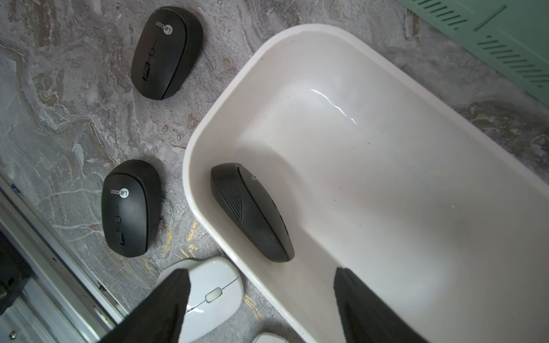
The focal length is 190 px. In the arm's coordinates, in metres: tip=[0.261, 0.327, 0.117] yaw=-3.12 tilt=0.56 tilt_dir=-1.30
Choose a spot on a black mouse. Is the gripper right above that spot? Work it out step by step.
Black mouse: pixel (252, 213)
Going straight down, the gripper lands at: (274, 247)
Error right in the image ≈ -0.016 m
Error up in the image ≈ 0.023 m
Image right, in the arm's axes = (cos(yaw), sin(yaw)) = (cos(-3.12), sin(-3.12)) = (-1.000, -0.022)
Image up, in the arm's axes = (-sin(yaw), cos(yaw)) = (0.022, -1.000)
Move = error right × image right + error up × image up = -0.016 × (-1.000, -0.022) + 0.023 × (0.022, -1.000) = (0.017, -0.023) m
New position = tip + move = (0.261, 0.327) + (0.017, -0.023) = (0.278, 0.304) m
Distance to move = √(0.017² + (-0.023)²) = 0.029 m
Lined up (within 0.02 m)? 0.029 ≥ 0.02, so no
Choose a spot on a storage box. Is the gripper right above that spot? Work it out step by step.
Storage box: pixel (189, 178)
Going straight down, the gripper lands at: (274, 247)
Error right in the image ≈ -0.066 m
Error up in the image ≈ 0.047 m
Image right, in the arm's axes = (cos(yaw), sin(yaw)) = (cos(-3.12), sin(-3.12)) = (-1.000, -0.022)
Image up, in the arm's axes = (-sin(yaw), cos(yaw)) = (0.022, -1.000)
Move = error right × image right + error up × image up = -0.066 × (-1.000, -0.022) + 0.047 × (0.022, -1.000) = (0.067, -0.046) m
New position = tip + move = (0.261, 0.327) + (0.067, -0.046) = (0.328, 0.281) m
Distance to move = √(0.067² + (-0.046)²) = 0.081 m
Lined up (within 0.02 m)? 0.081 ≥ 0.02, so no
